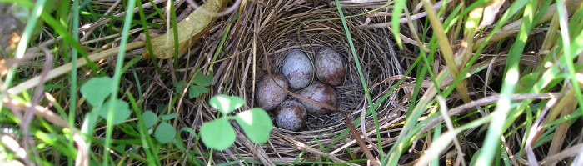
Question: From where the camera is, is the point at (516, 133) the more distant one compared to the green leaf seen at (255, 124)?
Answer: Yes

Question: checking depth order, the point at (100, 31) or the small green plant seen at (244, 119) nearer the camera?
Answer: The small green plant seen at (244, 119), by the look of it.

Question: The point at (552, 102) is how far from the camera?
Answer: It's about 38.1 cm away.

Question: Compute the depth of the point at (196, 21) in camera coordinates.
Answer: 48.3 cm.

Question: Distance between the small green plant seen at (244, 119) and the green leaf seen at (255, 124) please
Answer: Close to 0.6 cm.

